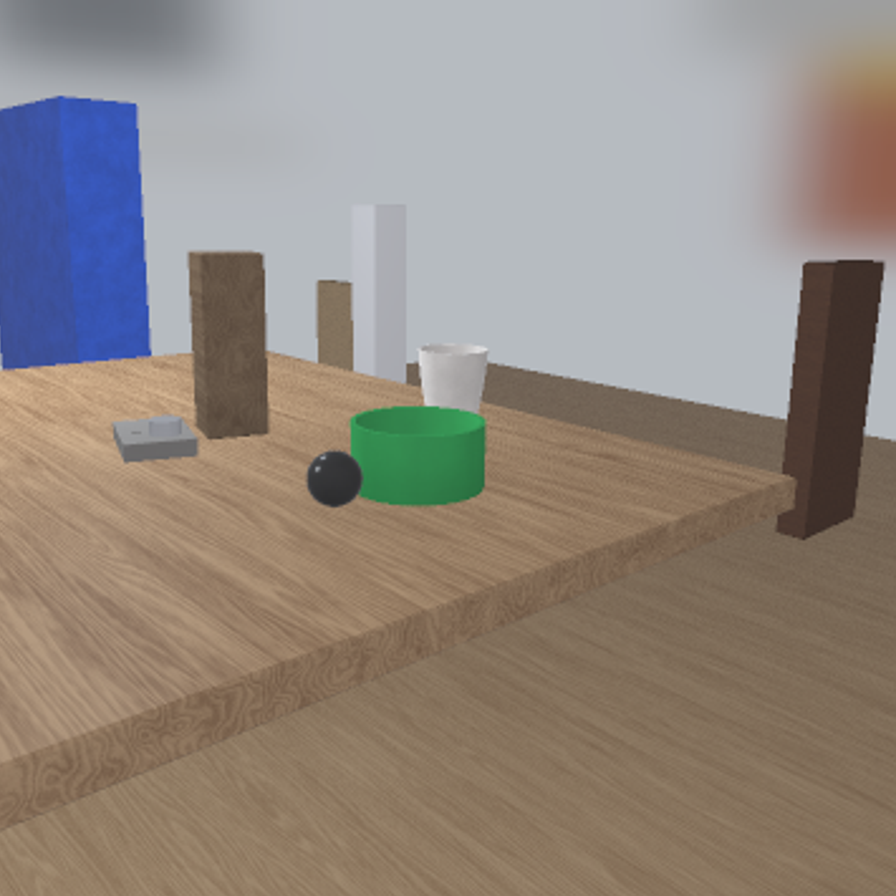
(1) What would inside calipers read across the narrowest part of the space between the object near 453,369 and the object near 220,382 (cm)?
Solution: 14.8
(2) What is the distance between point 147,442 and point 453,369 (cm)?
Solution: 28.5
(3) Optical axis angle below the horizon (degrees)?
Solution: 15
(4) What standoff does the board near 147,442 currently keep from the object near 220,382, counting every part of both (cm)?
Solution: 1.8
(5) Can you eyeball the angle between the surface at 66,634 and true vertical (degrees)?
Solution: 90
